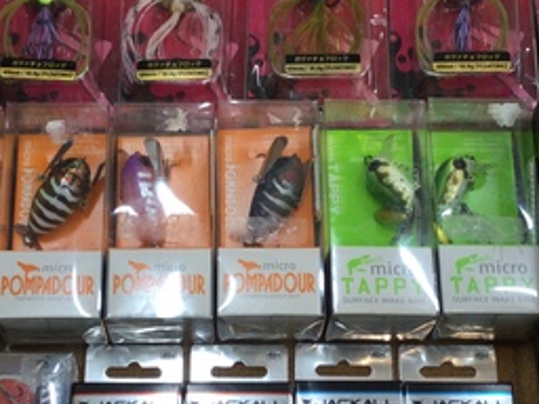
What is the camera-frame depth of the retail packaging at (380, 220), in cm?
51.1
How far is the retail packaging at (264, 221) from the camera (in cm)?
50.0
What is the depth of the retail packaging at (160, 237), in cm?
50.9
